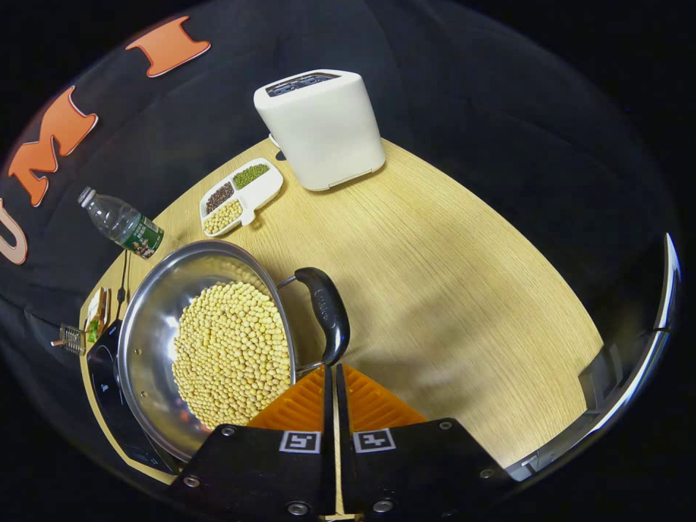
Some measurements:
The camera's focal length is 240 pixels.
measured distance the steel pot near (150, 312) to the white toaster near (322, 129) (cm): 32.6
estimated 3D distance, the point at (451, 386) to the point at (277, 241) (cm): 25.2
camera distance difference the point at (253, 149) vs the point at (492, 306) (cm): 29.2
